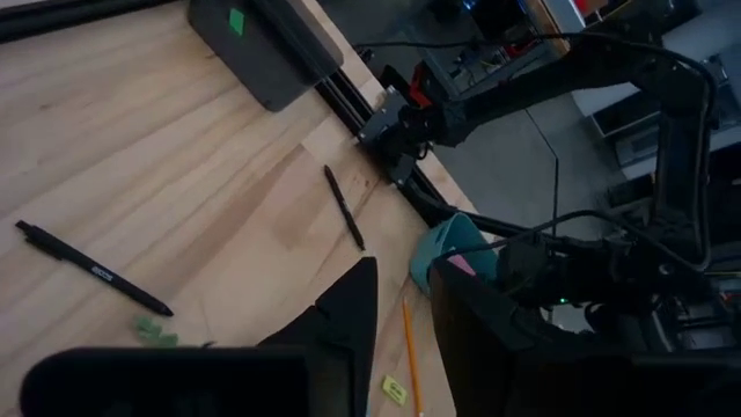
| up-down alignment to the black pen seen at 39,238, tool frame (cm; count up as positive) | -7.2 |
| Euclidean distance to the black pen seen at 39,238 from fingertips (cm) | 35.4 |
